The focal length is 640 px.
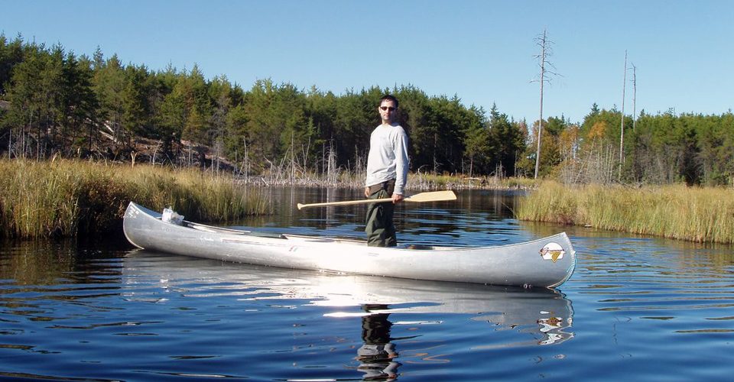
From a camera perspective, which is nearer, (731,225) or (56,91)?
(731,225)

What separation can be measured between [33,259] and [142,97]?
44587 mm

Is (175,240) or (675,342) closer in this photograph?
(675,342)

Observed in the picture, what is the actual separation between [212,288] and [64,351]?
257 centimetres

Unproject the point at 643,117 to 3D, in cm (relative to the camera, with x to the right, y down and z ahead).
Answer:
(3138, -838, 7238)

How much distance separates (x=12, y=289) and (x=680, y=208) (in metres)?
12.9

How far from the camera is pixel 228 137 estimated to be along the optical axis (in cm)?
5762

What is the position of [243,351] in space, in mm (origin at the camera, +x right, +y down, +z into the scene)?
(-891, 1162, 4602)

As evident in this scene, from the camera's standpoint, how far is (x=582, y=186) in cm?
1894

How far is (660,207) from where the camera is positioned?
14.8 metres

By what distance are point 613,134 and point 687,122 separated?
22.0 ft

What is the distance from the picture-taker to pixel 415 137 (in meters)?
62.0

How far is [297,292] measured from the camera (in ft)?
22.6

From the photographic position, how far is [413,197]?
7992mm

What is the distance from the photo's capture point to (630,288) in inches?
299

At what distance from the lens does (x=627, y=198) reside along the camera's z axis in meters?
16.4

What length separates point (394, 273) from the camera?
7680mm

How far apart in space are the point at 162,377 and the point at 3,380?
0.92 m

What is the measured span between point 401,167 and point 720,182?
46.1 m

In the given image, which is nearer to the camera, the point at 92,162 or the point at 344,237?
the point at 344,237

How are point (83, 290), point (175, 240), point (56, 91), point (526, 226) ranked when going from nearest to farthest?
point (83, 290) → point (175, 240) → point (526, 226) → point (56, 91)

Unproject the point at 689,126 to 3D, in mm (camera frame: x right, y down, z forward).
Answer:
(30005, -6015, 59344)

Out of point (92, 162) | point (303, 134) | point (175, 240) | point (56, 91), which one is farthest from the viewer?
point (303, 134)
